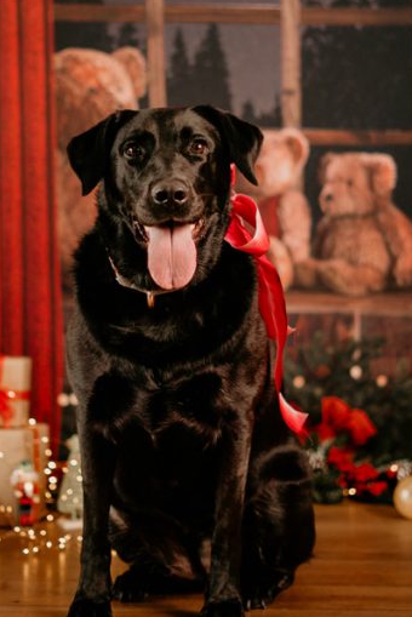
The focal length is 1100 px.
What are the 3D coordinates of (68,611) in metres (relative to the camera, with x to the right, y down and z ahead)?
(-0.30, 0.65, 2.43)

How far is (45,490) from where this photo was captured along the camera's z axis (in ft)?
11.7

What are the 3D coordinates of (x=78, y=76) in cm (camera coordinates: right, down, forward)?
(-50, -90, 423)

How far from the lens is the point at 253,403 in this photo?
2400 millimetres

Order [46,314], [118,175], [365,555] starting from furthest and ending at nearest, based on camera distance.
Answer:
[46,314] → [365,555] → [118,175]

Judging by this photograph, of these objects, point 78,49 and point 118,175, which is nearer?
point 118,175

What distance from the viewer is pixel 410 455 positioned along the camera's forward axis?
13.2 feet

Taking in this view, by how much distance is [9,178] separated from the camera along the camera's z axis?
413 centimetres

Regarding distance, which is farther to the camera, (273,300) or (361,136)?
(361,136)

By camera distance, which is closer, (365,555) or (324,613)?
(324,613)

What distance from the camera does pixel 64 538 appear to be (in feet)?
10.5

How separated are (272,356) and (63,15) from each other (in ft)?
7.01

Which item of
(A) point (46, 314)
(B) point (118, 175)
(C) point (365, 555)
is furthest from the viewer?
(A) point (46, 314)

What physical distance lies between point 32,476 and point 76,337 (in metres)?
1.06

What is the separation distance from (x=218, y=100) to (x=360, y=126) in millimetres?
563

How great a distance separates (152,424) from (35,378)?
1.96m

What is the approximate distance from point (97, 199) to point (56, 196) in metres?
1.87

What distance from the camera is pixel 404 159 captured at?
4.29 metres

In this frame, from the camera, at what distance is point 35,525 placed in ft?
11.2

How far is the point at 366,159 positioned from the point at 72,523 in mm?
1837

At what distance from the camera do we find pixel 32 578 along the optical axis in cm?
278

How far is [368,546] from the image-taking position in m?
3.14

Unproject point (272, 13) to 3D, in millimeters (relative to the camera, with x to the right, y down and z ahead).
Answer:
(259, -1149, 4252)
